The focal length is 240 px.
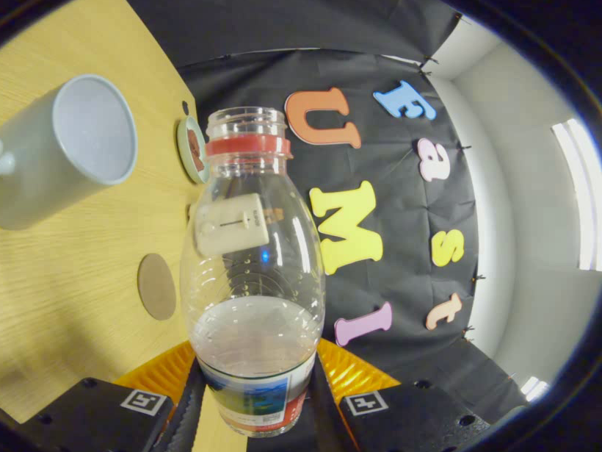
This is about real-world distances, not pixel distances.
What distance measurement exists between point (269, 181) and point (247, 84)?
97.8 centimetres

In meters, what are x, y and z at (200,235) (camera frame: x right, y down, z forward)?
(-0.037, 0.004, 0.083)

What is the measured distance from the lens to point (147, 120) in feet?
1.290

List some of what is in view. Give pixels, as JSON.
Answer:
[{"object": "table", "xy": [23, 311]}]

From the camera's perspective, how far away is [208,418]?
293 mm

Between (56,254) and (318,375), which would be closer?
(318,375)

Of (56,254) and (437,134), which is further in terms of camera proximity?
(437,134)

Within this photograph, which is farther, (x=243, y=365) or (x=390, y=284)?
(x=390, y=284)

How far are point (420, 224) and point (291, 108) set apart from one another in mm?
789

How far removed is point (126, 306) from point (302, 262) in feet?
0.902

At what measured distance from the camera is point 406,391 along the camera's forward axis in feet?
0.220

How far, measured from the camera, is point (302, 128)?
0.860 m

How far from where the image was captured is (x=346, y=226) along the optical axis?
904 mm

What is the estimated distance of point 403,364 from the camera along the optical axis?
96.9 cm

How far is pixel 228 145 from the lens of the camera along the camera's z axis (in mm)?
83

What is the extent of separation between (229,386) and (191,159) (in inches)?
23.57

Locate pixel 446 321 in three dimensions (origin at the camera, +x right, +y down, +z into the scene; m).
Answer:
(0.873, 0.581, 1.092)

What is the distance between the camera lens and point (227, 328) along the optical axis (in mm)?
81
